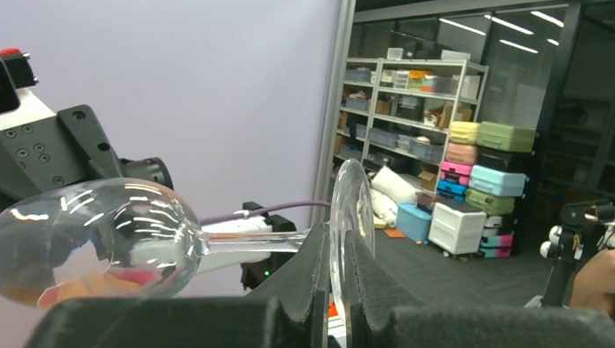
nearest to cam (the surface at (495, 267)|the bowl at pixel (88, 239)) = The bowl at pixel (88, 239)
closest to lens, the surface at (281, 19) or the surface at (533, 26) = The surface at (281, 19)
the surface at (125, 47) distance to camera = 0.67 m
nearer to lens (the surface at (350, 178) / the surface at (218, 160)) = The surface at (350, 178)
the surface at (153, 125) range from camera = 0.72 m
